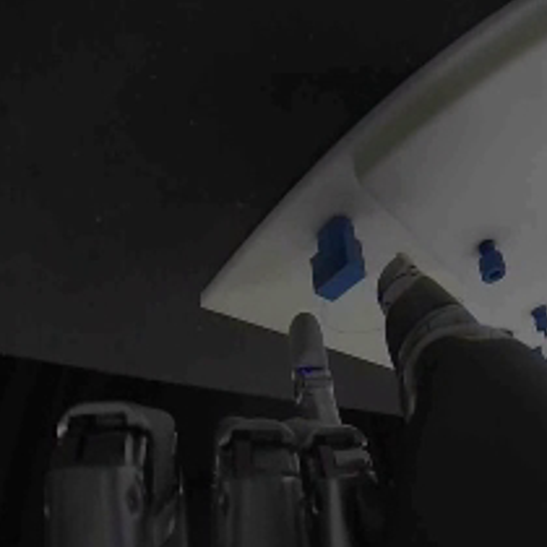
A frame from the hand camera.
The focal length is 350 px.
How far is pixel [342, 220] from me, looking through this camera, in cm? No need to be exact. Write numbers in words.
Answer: sixteen centimetres
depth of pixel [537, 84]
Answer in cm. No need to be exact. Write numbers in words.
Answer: nine centimetres
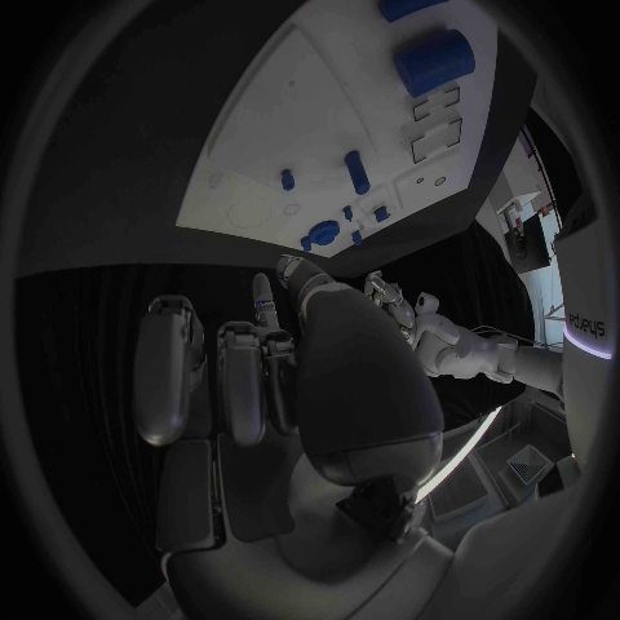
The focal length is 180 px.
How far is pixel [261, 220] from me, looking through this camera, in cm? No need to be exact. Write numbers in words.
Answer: twenty-four centimetres
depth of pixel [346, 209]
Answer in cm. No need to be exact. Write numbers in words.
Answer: twenty-seven centimetres
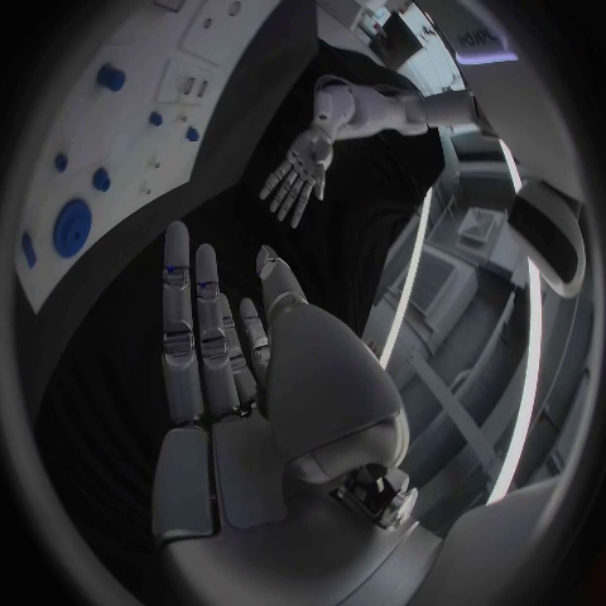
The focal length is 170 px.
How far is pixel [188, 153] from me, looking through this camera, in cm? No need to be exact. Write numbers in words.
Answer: twenty-five centimetres
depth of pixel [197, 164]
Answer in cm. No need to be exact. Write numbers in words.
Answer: thirty-two centimetres
